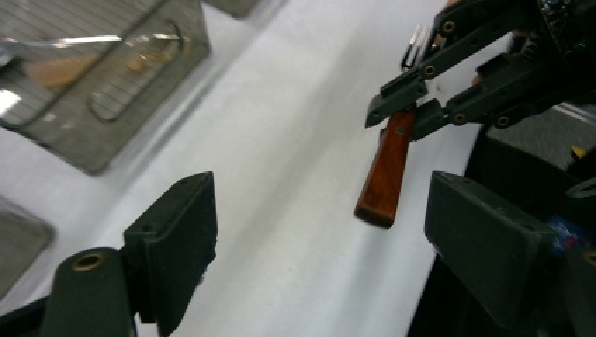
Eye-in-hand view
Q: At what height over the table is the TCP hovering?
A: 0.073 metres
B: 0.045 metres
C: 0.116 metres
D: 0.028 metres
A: C: 0.116 metres
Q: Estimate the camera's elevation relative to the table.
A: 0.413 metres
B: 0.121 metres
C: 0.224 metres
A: C: 0.224 metres
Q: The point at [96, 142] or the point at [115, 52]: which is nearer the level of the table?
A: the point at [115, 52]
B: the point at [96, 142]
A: B: the point at [96, 142]
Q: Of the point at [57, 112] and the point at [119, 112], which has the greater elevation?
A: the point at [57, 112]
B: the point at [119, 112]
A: A: the point at [57, 112]
